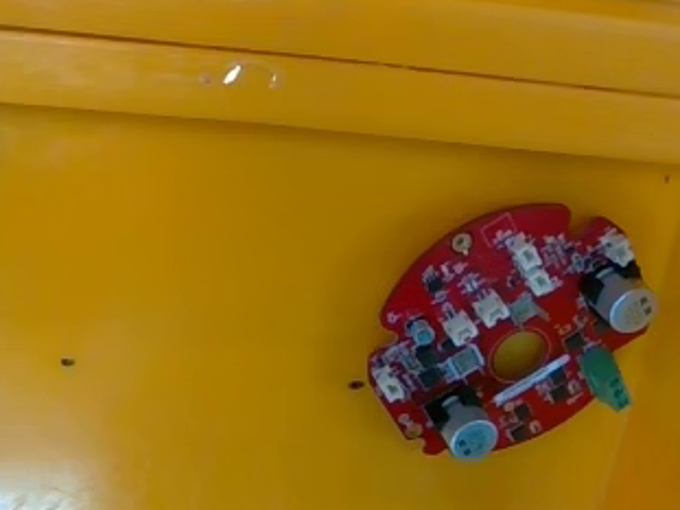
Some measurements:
Query: Suppose two copies of the circuit board at pixel <455, 322> slid sideways at the same speed in opposite directions. Which way, left or right, is the one that exits the photo first going?
Result: right
Query: A crop window starts centred on the image; to bring it closer to the glossy yellow bin at pixel <99, 60>, should it slide left or right?
Result: left
Query: Sweeping your eyes across from the left edge, would the glossy yellow bin at pixel <99, 60> be seen after or before the midpoint?
Result: before
